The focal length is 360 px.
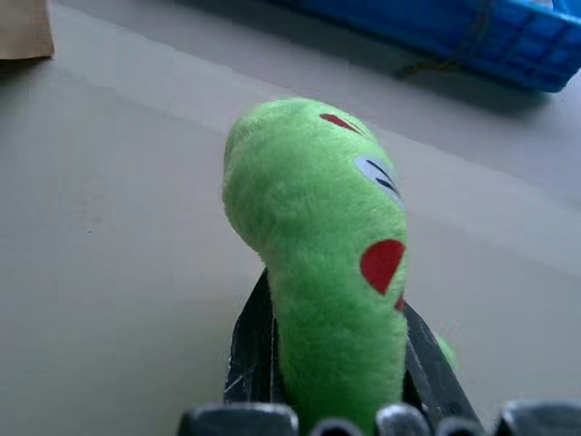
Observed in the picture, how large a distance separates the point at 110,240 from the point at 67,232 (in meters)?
0.017

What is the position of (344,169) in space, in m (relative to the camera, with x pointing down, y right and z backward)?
(-0.009, 0.010, -0.064)

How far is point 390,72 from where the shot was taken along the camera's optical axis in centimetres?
25.7

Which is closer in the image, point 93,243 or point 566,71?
point 93,243

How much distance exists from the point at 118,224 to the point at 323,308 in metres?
0.115

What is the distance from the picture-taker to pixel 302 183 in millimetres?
63

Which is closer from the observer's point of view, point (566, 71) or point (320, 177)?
point (320, 177)

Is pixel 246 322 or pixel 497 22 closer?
pixel 246 322

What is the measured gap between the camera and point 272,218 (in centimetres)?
6.5

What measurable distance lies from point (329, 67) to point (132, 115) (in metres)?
0.137

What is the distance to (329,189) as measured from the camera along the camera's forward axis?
0.061 m

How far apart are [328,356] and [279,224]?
0.076 feet

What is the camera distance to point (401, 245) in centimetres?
6.0

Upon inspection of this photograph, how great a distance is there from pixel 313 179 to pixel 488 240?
149 mm

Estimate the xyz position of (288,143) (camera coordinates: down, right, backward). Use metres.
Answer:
(-0.014, 0.000, -0.069)

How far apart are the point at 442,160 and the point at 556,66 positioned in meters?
0.149

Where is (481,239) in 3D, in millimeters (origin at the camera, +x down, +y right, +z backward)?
(11, 96, -175)

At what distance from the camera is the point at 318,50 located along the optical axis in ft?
0.839

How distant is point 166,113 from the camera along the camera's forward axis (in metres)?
0.186

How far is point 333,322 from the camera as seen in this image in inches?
2.15

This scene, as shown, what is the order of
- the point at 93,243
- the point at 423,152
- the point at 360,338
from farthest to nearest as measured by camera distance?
1. the point at 423,152
2. the point at 93,243
3. the point at 360,338

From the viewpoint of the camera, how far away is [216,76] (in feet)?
0.704

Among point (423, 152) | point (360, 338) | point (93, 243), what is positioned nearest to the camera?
point (360, 338)
